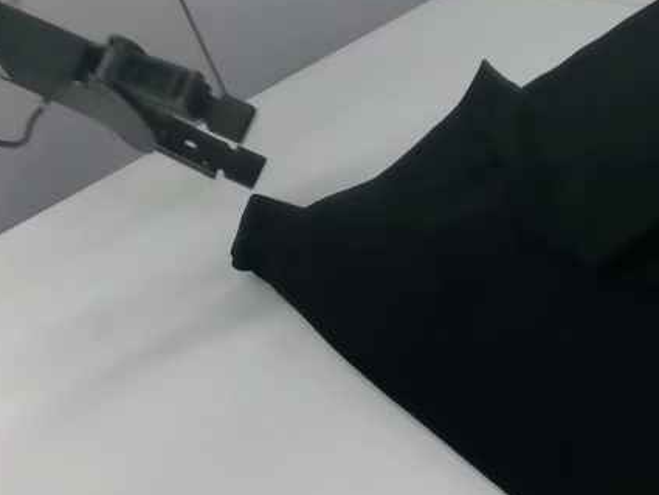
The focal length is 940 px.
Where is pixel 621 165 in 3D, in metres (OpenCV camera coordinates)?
(0.143, -0.040, 0.466)

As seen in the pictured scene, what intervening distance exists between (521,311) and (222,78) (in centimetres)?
53.3

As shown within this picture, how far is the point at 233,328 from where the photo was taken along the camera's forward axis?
0.482m

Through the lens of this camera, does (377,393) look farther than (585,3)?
No

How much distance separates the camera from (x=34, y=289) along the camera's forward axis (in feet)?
2.038

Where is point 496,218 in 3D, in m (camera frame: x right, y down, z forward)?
(0.083, -0.015, 0.465)

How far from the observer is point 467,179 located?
0.507m

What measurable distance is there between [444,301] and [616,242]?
3.10 inches

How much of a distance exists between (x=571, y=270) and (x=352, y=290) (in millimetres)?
106

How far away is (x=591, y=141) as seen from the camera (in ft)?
1.623

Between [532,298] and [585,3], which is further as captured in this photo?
[585,3]

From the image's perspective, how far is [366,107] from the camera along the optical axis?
0.665 metres

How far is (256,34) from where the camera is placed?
0.853m

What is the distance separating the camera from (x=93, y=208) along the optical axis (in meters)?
0.704

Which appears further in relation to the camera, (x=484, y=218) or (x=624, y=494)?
(x=484, y=218)

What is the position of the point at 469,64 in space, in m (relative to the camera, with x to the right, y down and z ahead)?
(0.097, -0.128, 0.659)

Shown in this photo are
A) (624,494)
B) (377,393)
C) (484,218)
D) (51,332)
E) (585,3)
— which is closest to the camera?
(624,494)

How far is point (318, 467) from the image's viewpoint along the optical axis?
36.7 cm

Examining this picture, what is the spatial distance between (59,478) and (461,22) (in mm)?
473

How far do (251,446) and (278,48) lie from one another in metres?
0.540

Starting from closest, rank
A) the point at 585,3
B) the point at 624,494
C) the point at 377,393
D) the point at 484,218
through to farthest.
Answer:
the point at 624,494 < the point at 377,393 < the point at 484,218 < the point at 585,3

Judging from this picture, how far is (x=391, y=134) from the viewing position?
609 mm

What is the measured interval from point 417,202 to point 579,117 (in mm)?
103
